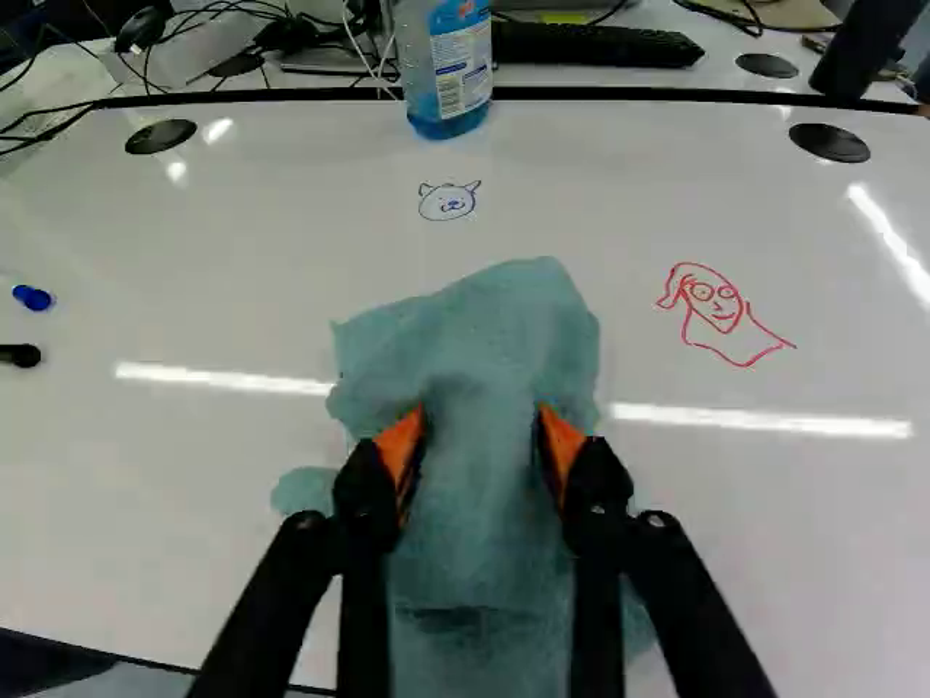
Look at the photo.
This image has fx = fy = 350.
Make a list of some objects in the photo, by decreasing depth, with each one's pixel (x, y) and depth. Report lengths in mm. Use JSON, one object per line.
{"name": "black keyboard", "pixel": [534, 42], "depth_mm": 497}
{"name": "black computer mouse", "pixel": [146, 26], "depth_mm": 479}
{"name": "blue spray bottle", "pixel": [443, 45], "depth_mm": 342}

